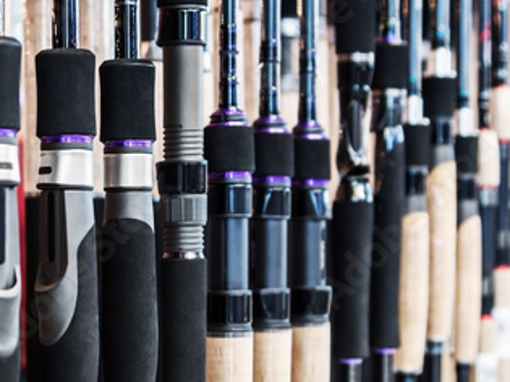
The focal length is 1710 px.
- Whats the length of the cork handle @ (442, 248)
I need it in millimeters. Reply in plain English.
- Approximately 107 mm.
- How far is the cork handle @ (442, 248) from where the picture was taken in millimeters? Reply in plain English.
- I'd say 1032 mm.
